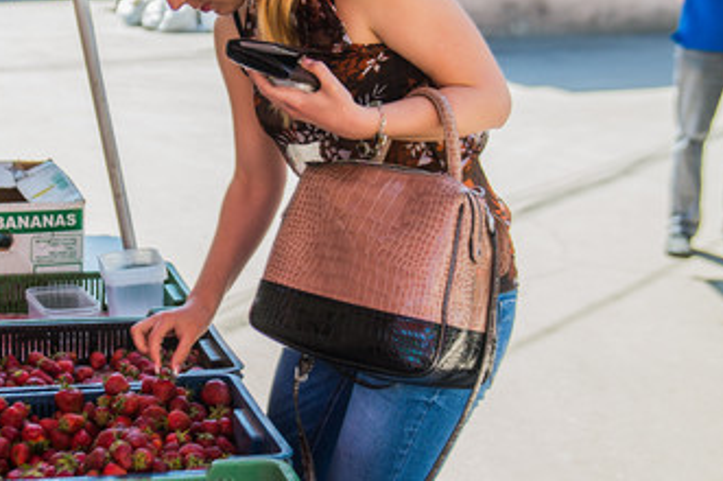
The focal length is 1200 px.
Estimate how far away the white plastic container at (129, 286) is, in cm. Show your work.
Opposite edges: (138, 247), (137, 317)
Physical size ≈ 18.3 cm
Size in the image = √((138 − 137)² + (317 − 247)²) = 70 px
Distance = focal length × physical size / size in the image = 1200 × 18.3 / 70 = 313.7 cm
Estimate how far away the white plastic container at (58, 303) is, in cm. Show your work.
Opposite edges: (27, 304), (99, 301)
Physical size ≈ 19.3 cm
Size in the image = √((99 − 27)² + (304 − 301)²) = 72 px
Distance = focal length × physical size / size in the image = 1200 × 19.3 / 72 = 321.7 cm
